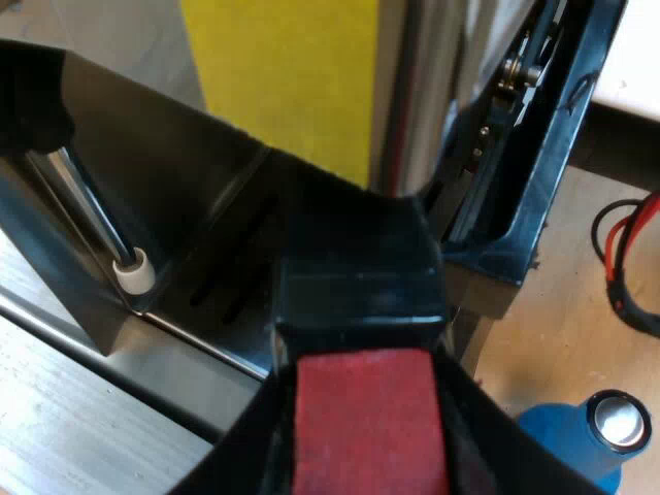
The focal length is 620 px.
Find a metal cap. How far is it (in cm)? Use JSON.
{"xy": [617, 418], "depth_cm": 22.7}
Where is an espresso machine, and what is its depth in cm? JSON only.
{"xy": [147, 208], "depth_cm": 23.3}
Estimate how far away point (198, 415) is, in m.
0.240
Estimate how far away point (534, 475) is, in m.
0.076
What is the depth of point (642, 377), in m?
0.308
